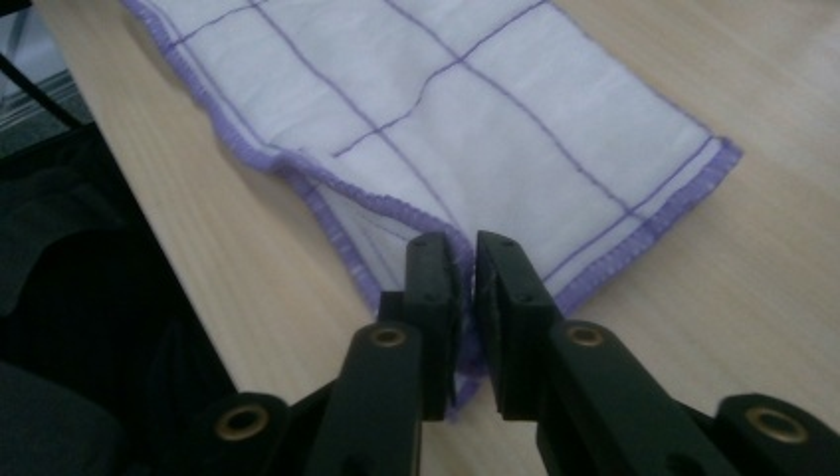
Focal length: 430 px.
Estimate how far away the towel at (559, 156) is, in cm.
15.0
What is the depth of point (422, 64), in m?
0.175
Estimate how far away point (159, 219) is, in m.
0.151
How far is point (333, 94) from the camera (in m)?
0.168
